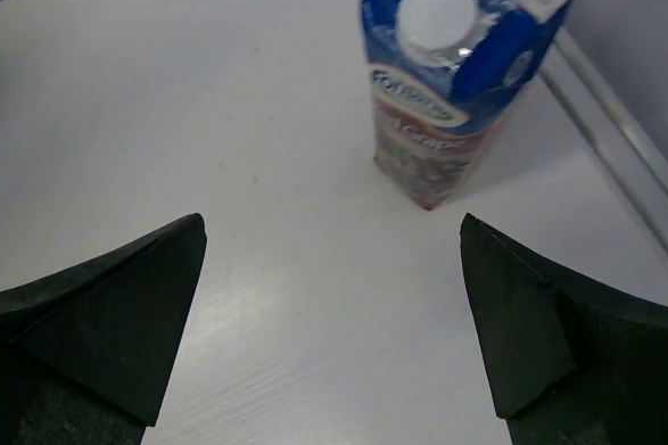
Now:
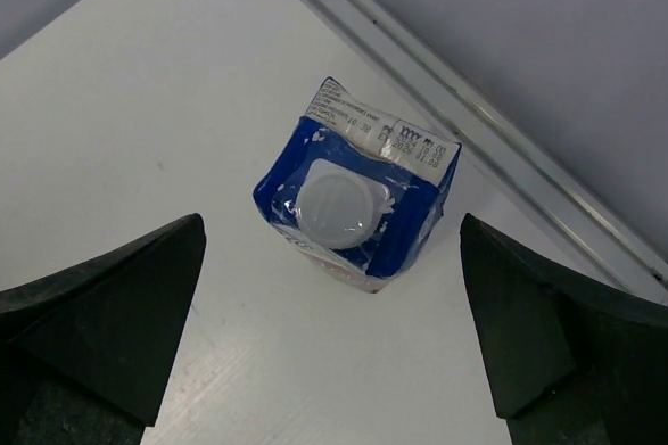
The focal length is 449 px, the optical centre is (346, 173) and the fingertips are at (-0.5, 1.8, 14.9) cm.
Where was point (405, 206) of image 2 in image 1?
[506, 26]
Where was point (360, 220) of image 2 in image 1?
[461, 25]
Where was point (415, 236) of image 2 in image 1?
[506, 71]
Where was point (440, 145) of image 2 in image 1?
out of view
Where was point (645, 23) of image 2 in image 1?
out of view
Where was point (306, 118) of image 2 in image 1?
out of view
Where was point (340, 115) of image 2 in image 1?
out of view
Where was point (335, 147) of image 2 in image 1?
out of view
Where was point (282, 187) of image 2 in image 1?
out of view
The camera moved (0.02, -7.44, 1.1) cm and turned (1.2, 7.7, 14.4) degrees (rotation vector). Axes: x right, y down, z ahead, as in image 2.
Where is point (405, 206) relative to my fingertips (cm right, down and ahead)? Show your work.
In image 1: (506, 26)
Lens distortion: small
Without the rotation = (506, 26) rotated by (-1.2, -7.7, -14.4) degrees = (402, 14)
Disparity in y = 14 - 206 = -192 px
Pixels from centre = 14 - 173 = -159 px
Depth = (focal length · move down - pixels from centre · move ahead) / disparity = (449 · (-7.44) - (-159) · 1.1) / (-192) = (-3340.56 - (-174.9)) / (-192) = -3165.66 / (-192) = 16.5 cm
Right of the camera = (x - centre x) · depth / focal length = (405 - 346) · 16.5 / 449 = 2.2 cm
Down from the camera = (y - centre y) · depth / focal length = (206 - 173) · 16.5 / 449 = 1.2 cm
From the fingertips = (right, down, depth) - fingertips = (2.2, 1.2, 16.5) - (-0.5, 1.8, 14.9) = (2.7, -0.6, 1.6) cm
Between the fingers? no
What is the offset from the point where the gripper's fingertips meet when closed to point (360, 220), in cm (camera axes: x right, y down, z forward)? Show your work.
In image 1: (461, 25)
Lens distortion: small
Without the rotation = (461, 25) rotated by (-1.2, -7.7, -14.4) degrees = (361, 22)
Disparity in y = 22 - 220 = -198 px
Pixels from centre = 22 - 173 = -151 px
Depth = (focal length · move down - pixels from centre · move ahead) / disparity = (449 · (-7.44) - (-151) · 1.1) / (-198) = (-3340.56 - (-166.1)) / (-198) = -3174.46 / (-198) = 16.0 cm
Right of the camera = (x - centre x) · depth / focal length = (360 - 346) · 16.0 / 449 = 0.5 cm
Down from the camera = (y - centre y) · depth / focal length = (220 - 173) · 16.0 / 449 = 1.7 cm
From the fingertips = (right, down, depth) - fingertips = (0.5, 1.7, 16.0) - (-0.5, 1.8, 14.9) = (1.0, -0.1, 1.1) cm
Between the fingers? maybe
